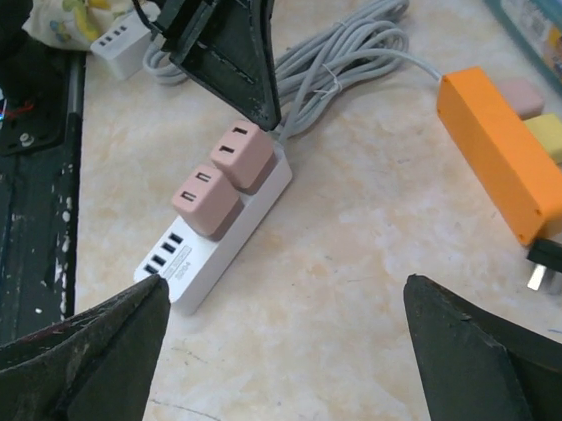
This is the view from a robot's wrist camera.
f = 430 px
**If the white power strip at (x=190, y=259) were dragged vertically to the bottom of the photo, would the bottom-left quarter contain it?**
Yes

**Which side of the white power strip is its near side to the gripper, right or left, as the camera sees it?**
Right

